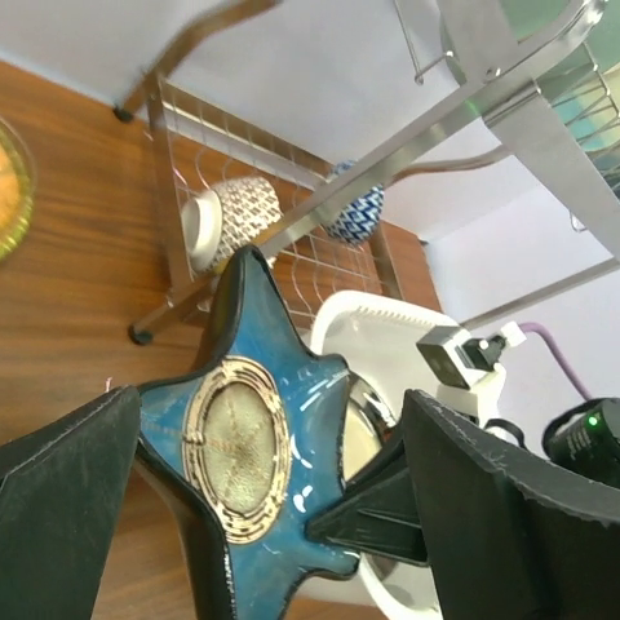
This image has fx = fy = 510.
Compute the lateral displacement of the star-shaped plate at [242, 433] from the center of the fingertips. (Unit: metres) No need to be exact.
left: 0.02 m
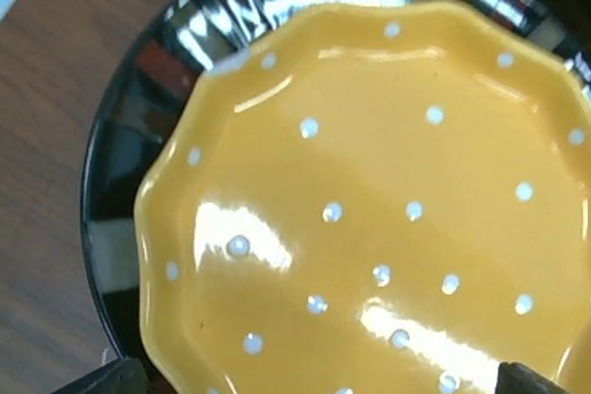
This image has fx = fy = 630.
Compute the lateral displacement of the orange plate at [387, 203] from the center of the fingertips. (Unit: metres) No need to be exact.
right: 0.02 m
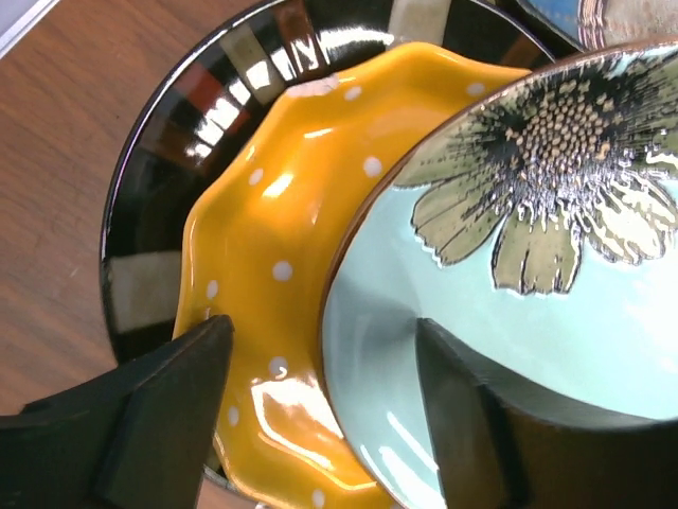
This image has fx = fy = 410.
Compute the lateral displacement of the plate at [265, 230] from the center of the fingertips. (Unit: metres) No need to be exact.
left: 0.02 m
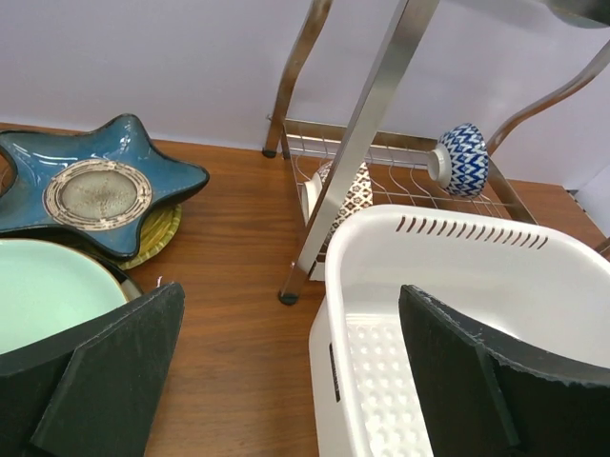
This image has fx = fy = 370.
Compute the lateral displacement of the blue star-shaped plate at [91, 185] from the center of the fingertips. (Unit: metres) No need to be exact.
left: 0.23 m
